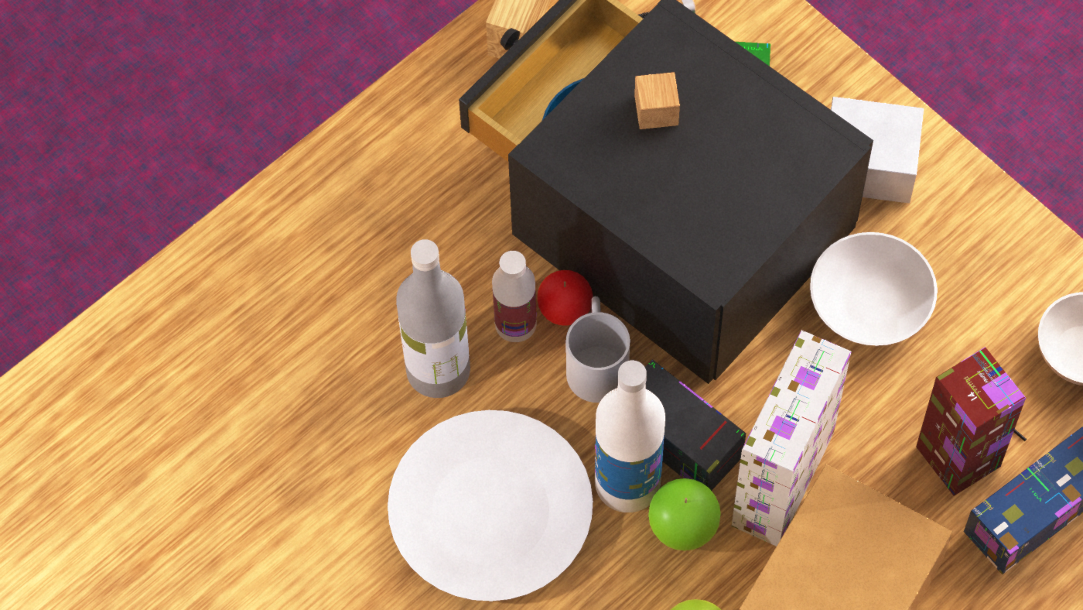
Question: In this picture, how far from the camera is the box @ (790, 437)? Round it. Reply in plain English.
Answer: The camera sees the box @ (790, 437) at a depth of 284 centimetres.

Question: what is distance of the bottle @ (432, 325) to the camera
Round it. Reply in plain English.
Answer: The depth of the bottle @ (432, 325) is 294 centimetres.

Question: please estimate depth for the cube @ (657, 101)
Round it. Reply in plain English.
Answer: Measured from the camera, the cube @ (657, 101) is 301 centimetres away.

